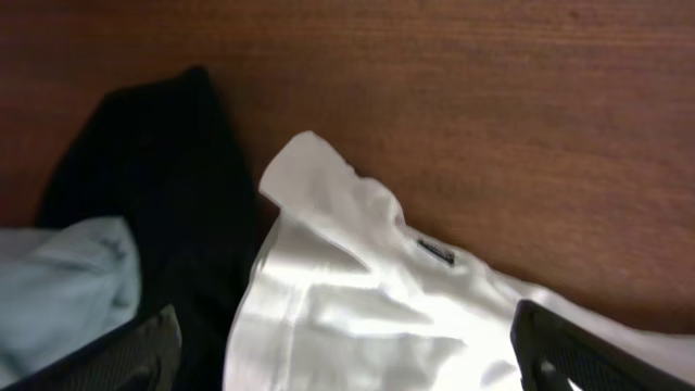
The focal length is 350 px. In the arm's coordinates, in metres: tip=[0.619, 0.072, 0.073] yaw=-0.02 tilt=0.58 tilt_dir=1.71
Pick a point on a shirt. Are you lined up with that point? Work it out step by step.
Shirt: at (358, 316)
Where the gripper would land: (360, 290)
Error right in the picture ≈ -0.001 m
Error up in the picture ≈ -0.011 m
Picture right, in the arm's axes = (cos(yaw), sin(yaw)) = (cos(-0.02), sin(-0.02)) = (1.000, -0.020)
Picture up, in the arm's axes = (-sin(yaw), cos(yaw)) = (0.020, 1.000)
Move = error right × picture right + error up × picture up = -0.001 × (1.000, -0.020) + (-0.011) × (0.020, 1.000) = (-0.001, -0.011) m
Target = tip + move = (0.619, 0.072) + (-0.001, -0.011) = (0.618, 0.061) m
Length of the move = √((-0.001)² + (-0.011)²) = 0.011 m
Lined up (within 0.02 m)? 0.011 < 0.02, so yes
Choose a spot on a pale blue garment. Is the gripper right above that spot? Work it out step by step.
Pale blue garment: at (65, 284)
Where the gripper would land: (360, 290)
Error right in the picture ≈ -0.112 m
Error up in the picture ≈ 0.004 m
Picture right, in the arm's axes = (cos(yaw), sin(yaw)) = (cos(-0.02), sin(-0.02)) = (1.000, -0.020)
Picture up, in the arm's axes = (-sin(yaw), cos(yaw)) = (0.020, 1.000)
Move = error right × picture right + error up × picture up = -0.112 × (1.000, -0.020) + 0.004 × (0.020, 1.000) = (-0.112, 0.006) m
Target = tip + move = (0.619, 0.072) + (-0.112, 0.006) = (0.507, 0.078) m
Length of the move = √((-0.112)² + 0.006²) = 0.112 m
Lined up (within 0.02 m)? 0.112 ≥ 0.02, so no
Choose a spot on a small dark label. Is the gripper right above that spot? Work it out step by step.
Small dark label: at (434, 252)
Where the gripper would land: (360, 290)
Error right in the picture ≈ 0.032 m
Error up in the picture ≈ 0.017 m
Picture right, in the arm's axes = (cos(yaw), sin(yaw)) = (cos(-0.02), sin(-0.02)) = (1.000, -0.020)
Picture up, in the arm's axes = (-sin(yaw), cos(yaw)) = (0.020, 1.000)
Move = error right × picture right + error up × picture up = 0.032 × (1.000, -0.020) + 0.017 × (0.020, 1.000) = (0.032, 0.016) m
Target = tip + move = (0.619, 0.072) + (0.032, 0.016) = (0.651, 0.088) m
Length of the move = √(0.032² + 0.016²) = 0.036 m
Lined up (within 0.02 m)? 0.036 ≥ 0.02, so no
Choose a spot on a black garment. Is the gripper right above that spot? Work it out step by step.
Black garment: at (153, 185)
Where the gripper would land: (360, 290)
Error right in the picture ≈ -0.095 m
Error up in the picture ≈ 0.045 m
Picture right, in the arm's axes = (cos(yaw), sin(yaw)) = (cos(-0.02), sin(-0.02)) = (1.000, -0.020)
Picture up, in the arm's axes = (-sin(yaw), cos(yaw)) = (0.020, 1.000)
Move = error right × picture right + error up × picture up = -0.095 × (1.000, -0.020) + 0.045 × (0.020, 1.000) = (-0.094, 0.047) m
Target = tip + move = (0.619, 0.072) + (-0.094, 0.047) = (0.525, 0.119) m
Length of the move = √((-0.094)² + 0.047²) = 0.105 m
Lined up (within 0.02 m)? 0.105 ≥ 0.02, so no
